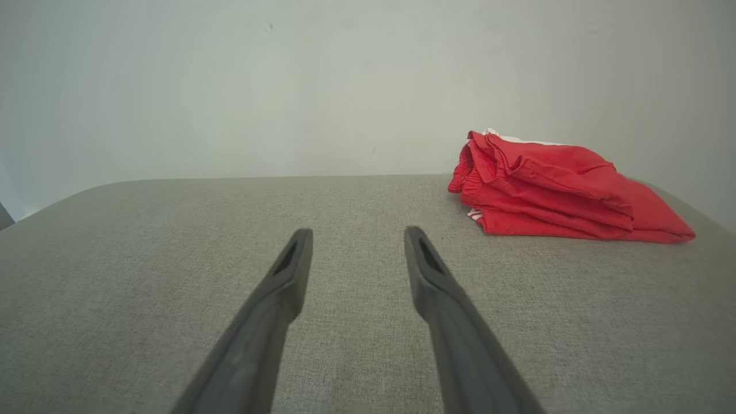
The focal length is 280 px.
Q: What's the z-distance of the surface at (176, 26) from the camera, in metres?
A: Roughly 0.516 m from the viewpoint.
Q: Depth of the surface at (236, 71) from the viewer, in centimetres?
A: Close to 53.8 cm.
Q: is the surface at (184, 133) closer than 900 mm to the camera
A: yes
